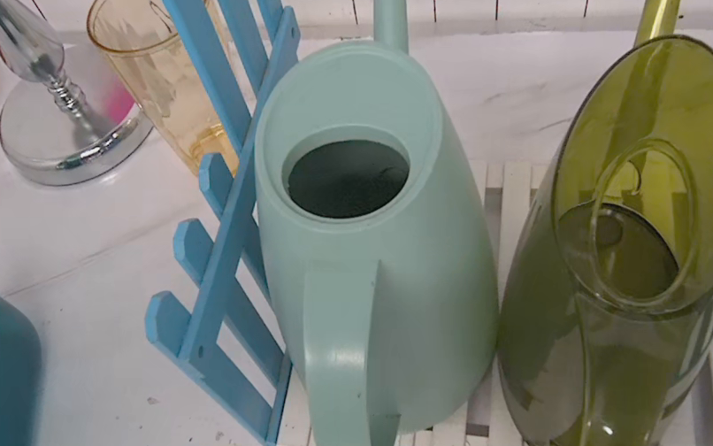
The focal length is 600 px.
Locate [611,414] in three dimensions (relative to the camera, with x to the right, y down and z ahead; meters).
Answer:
(0.091, 0.064, 0.203)

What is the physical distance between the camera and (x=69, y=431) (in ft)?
1.353

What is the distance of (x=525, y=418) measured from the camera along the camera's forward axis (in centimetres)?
31.5

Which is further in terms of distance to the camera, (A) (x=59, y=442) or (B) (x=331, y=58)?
(A) (x=59, y=442)

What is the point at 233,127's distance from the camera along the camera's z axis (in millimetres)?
302

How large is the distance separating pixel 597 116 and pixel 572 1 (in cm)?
32.0

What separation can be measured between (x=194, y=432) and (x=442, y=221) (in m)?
0.246

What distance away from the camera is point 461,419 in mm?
347

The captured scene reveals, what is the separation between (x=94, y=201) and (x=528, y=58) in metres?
0.395

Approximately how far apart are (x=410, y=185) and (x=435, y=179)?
1.1 centimetres

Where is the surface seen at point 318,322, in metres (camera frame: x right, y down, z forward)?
(-0.015, 0.037, 0.230)

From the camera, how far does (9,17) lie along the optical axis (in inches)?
19.12

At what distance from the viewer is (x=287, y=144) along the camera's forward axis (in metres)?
0.256

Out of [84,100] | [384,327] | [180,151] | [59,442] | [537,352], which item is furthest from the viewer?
[84,100]

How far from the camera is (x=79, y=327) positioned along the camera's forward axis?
459 millimetres

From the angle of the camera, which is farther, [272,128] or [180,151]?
[180,151]

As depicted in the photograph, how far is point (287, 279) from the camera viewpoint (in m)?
0.258

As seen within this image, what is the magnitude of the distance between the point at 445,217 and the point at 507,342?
0.104 metres

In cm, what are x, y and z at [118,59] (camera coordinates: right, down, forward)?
(-15.1, -9.5, 39.9)

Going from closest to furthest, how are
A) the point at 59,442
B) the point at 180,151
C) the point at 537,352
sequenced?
the point at 537,352
the point at 59,442
the point at 180,151

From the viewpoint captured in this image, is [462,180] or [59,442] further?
[59,442]

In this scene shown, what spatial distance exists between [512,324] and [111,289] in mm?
323

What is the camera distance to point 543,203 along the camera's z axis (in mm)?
269
